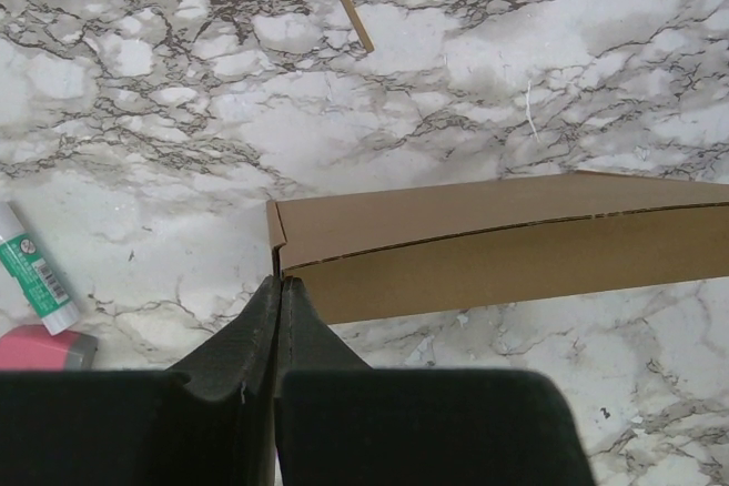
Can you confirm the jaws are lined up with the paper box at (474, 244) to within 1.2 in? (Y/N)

N

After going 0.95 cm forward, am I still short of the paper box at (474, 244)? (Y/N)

Y

